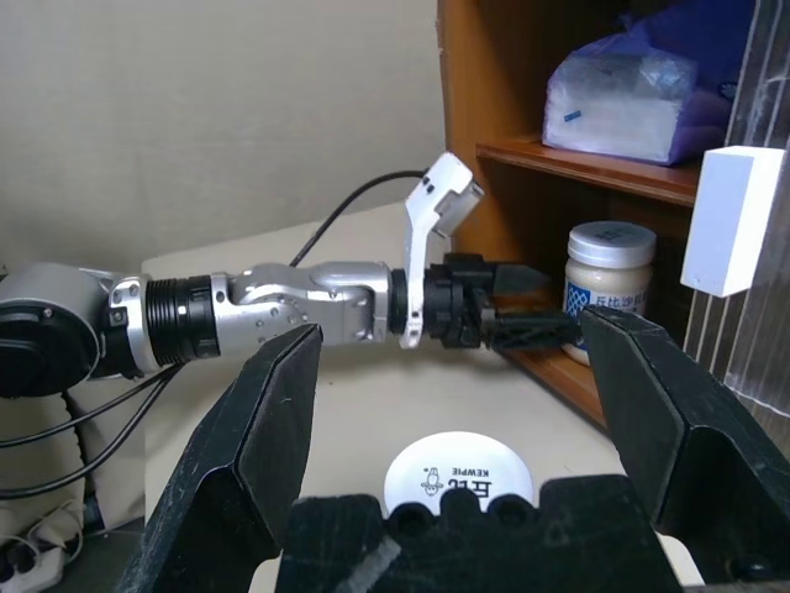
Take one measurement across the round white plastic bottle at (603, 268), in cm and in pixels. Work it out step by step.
Actual size ≈ 5.3 cm
Opposite edges: (567, 266), (650, 272)
Size in the image = sqrt((650 - 567)^2 + (272 - 266)^2) = 83 px
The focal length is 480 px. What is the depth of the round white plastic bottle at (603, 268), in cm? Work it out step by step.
Depth = focal length * actual size / size in the image = 480 * 5.3 / 83 = 30.7 cm
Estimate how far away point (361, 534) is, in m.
0.060
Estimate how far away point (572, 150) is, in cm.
31.3
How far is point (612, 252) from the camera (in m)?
0.311
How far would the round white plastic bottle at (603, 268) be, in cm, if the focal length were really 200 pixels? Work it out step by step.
Depth = focal length * actual size / size in the image = 200 * 5.3 / 83 = 12.8 cm
